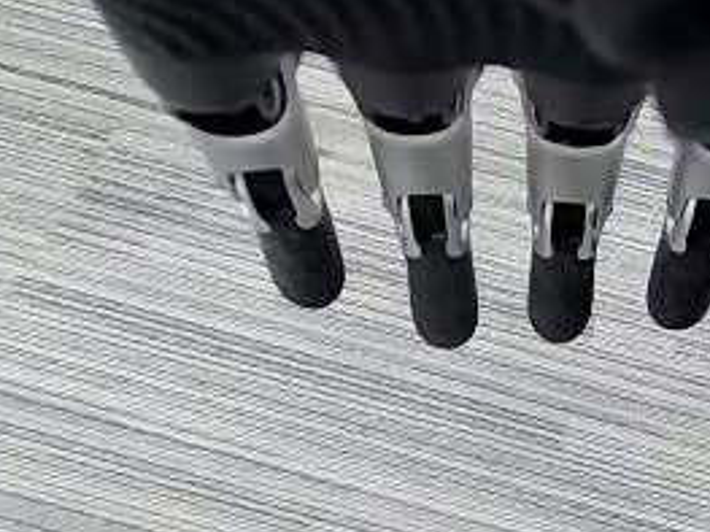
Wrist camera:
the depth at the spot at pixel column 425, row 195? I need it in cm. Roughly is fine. 16 cm.
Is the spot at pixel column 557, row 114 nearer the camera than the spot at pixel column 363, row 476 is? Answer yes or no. yes
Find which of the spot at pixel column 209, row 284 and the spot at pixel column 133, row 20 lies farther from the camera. The spot at pixel column 209, row 284 lies farther out.
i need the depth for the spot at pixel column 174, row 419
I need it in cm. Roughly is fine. 63 cm or so.
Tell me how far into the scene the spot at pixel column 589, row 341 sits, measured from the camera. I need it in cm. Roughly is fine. Approximately 62 cm.
